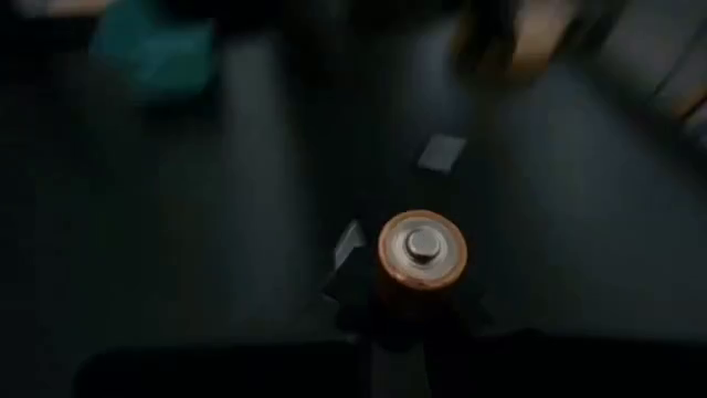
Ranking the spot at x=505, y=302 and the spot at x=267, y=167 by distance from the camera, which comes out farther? the spot at x=267, y=167
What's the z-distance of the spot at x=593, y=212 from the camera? 316 millimetres
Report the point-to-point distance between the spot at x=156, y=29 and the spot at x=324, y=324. 528 millimetres
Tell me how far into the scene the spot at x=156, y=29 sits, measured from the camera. 457 millimetres
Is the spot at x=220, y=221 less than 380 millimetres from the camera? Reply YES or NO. YES
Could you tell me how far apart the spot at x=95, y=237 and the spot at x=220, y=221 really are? 98 millimetres
